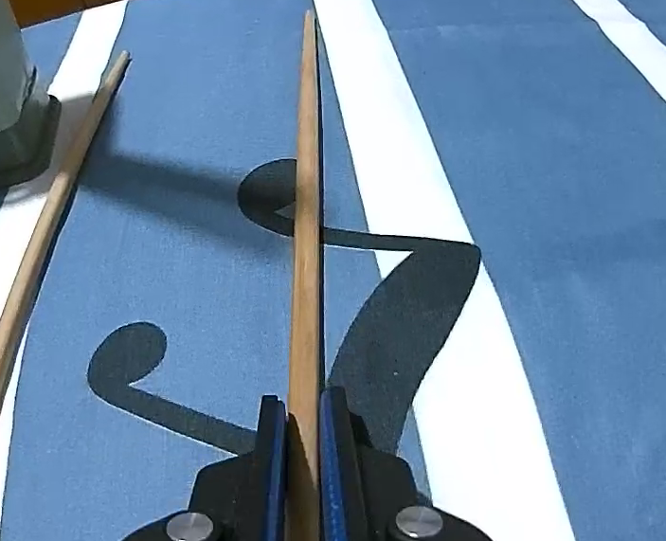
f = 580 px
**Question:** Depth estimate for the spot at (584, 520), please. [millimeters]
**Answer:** I'd estimate 110 mm.

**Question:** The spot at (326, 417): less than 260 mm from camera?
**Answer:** Yes

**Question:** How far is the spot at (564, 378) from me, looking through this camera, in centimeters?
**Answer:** Estimated at 13.3 cm.

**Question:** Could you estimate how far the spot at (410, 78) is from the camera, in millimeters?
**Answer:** Maybe 220 mm.

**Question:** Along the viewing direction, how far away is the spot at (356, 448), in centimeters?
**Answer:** About 10.1 cm.

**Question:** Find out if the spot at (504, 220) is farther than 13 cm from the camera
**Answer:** Yes

